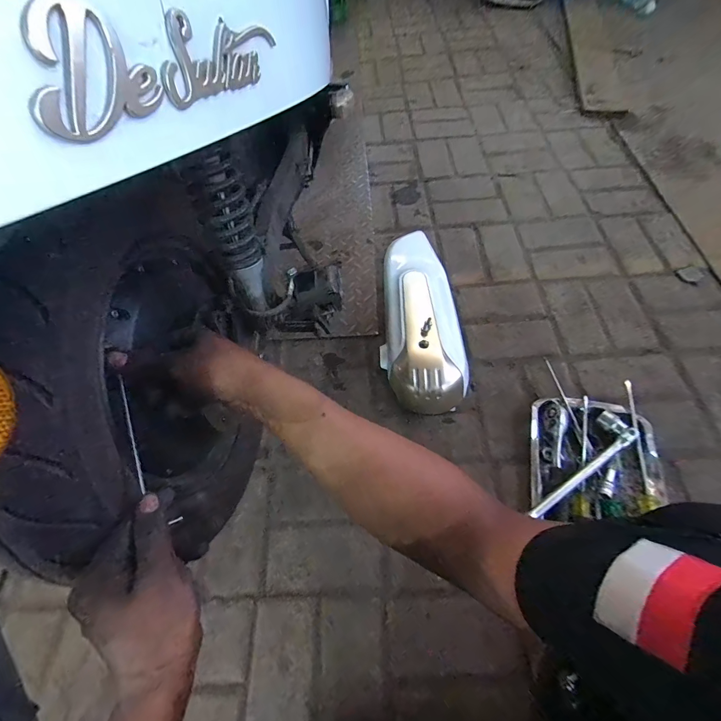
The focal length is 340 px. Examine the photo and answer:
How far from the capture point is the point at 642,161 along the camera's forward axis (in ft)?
3.40

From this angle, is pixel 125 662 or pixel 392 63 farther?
pixel 392 63

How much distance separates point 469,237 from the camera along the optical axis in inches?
35.78

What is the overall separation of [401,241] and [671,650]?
0.89 meters

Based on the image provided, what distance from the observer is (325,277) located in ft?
1.47

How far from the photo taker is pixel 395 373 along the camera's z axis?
0.70m

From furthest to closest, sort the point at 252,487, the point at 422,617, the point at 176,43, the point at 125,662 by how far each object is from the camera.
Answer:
the point at 252,487
the point at 422,617
the point at 125,662
the point at 176,43

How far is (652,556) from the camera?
20.3 centimetres

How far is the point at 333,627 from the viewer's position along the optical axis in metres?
0.54

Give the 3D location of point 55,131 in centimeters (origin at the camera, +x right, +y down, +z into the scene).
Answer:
(-11.0, -8.3, 12.2)

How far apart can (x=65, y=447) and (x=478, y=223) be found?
38.97 inches

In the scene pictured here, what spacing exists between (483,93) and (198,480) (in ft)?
4.66

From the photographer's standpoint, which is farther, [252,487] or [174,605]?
[252,487]

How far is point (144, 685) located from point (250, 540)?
410 millimetres

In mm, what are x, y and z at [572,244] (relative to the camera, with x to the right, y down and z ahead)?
(550, -301, 879)

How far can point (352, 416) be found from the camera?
315 millimetres

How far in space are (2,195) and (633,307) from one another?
3.488ft

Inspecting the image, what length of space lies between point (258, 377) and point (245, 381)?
0.01 metres

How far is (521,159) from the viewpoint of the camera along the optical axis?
108.0 cm

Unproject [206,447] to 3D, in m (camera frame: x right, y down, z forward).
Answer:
(-0.224, 0.126, 0.492)

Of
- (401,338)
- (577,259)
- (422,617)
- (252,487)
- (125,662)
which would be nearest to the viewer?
(125,662)

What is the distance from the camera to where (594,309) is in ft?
2.56

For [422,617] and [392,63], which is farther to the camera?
[392,63]
